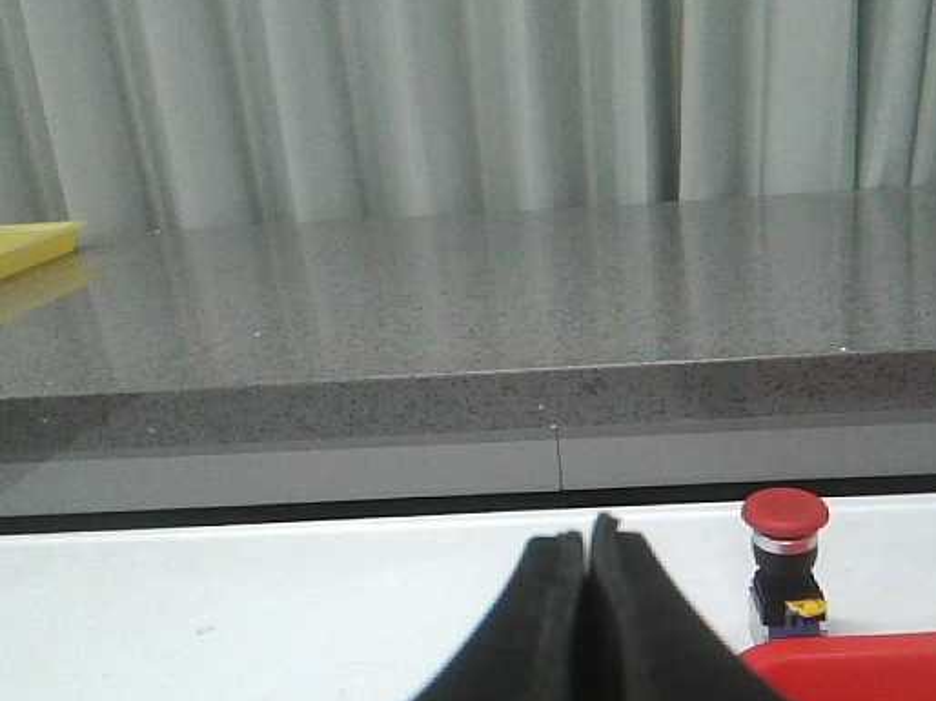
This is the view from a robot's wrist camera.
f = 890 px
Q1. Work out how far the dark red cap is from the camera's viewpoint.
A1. About 40.0 centimetres.

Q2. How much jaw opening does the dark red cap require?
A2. Best guess: 3.7 centimetres.

